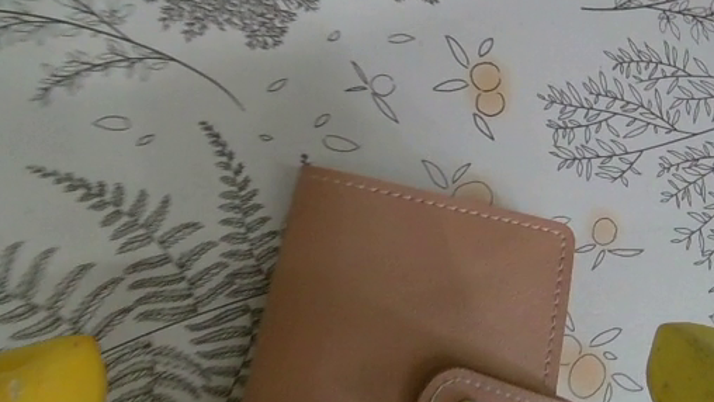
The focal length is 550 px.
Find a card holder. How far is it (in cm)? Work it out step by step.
Location: (402, 325)
Opposite edges: (262, 327), (558, 396)
Span in the image = sqrt((558 - 262)^2 + (396 - 327)^2) = 304 px
Real span: about 7.7 cm
Depth = focal length * real span / span in the image = 550 * 7.7 / 304 = 13.9 cm
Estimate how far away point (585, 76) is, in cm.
16.9
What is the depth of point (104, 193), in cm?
14.0
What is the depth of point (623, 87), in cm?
17.1
